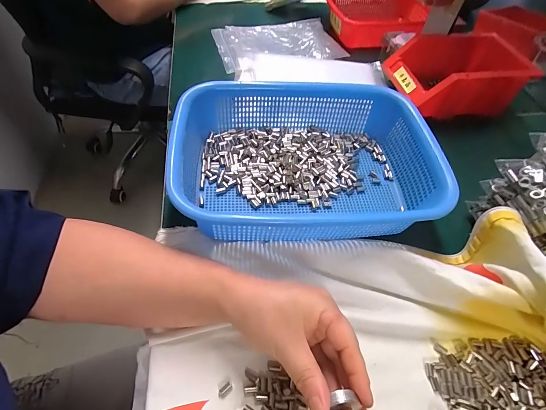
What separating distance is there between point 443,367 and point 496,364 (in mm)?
49

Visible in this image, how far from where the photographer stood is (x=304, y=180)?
0.374m

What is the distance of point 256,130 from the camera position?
0.408 m

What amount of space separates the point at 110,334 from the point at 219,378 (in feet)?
0.844

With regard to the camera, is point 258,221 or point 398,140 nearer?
point 258,221

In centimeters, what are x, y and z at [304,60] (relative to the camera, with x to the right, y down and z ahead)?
(5.7, -25.7, 53.7)

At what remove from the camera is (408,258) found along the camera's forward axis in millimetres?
283

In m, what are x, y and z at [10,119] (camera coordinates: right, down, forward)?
(-0.925, -0.300, 1.060)

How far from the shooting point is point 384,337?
0.938 ft

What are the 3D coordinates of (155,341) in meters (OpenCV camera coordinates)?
(-0.104, 0.120, 0.265)

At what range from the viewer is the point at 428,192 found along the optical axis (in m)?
0.330

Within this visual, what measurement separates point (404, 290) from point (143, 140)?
4.328 ft

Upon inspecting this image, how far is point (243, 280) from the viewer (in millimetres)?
248

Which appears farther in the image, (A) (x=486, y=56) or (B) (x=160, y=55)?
(B) (x=160, y=55)

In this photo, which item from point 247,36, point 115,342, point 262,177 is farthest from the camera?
point 247,36

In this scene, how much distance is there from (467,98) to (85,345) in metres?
0.660

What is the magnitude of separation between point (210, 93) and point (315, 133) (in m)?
0.148

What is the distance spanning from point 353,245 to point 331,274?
0.122 ft

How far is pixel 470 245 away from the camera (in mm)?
315

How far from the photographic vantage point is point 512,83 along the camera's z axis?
434 millimetres

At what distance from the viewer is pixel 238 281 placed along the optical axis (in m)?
0.246

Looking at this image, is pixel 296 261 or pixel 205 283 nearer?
pixel 205 283

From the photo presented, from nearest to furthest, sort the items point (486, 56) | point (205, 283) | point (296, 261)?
point (205, 283) → point (296, 261) → point (486, 56)
